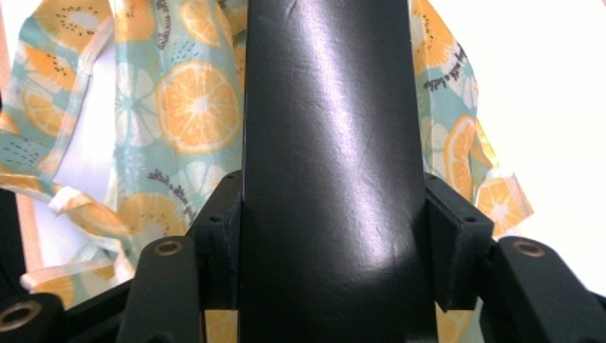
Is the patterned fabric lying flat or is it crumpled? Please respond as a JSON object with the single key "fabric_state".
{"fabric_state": "crumpled"}
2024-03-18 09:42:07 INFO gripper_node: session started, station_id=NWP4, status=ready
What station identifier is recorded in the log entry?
The station identifier recorded in the log entry is NWP4.
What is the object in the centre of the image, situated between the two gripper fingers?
It is a black, box-shaped object with a slightly glossy surface.
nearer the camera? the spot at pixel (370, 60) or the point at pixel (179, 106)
The spot at pixel (370, 60) sits closer.
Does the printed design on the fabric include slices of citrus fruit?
Yes, it does.
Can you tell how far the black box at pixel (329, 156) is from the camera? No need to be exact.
Approximately 9 cm.
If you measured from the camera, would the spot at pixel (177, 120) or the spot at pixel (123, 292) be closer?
The spot at pixel (123, 292) is the nearer one.
